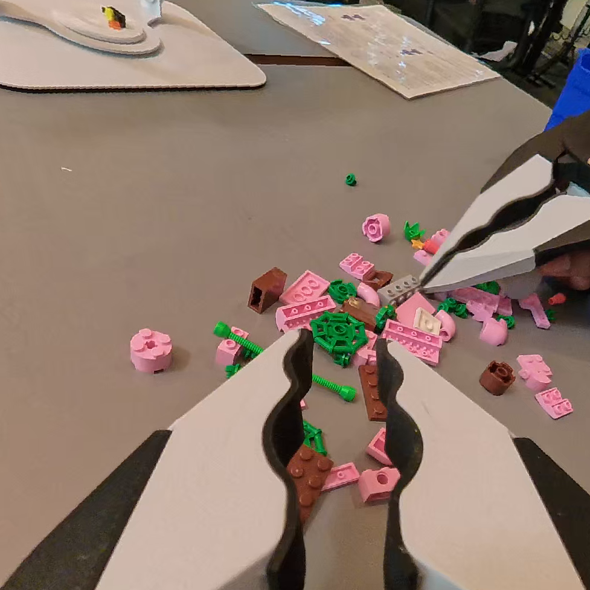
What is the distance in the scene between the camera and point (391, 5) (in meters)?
2.369

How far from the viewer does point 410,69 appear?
634mm

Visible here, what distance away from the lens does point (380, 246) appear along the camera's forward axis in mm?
328

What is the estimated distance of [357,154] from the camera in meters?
0.421

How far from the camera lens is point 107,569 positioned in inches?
2.62

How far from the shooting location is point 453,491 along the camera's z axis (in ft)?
0.245

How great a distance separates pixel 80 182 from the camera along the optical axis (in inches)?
11.81

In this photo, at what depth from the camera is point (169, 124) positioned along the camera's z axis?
0.375 m
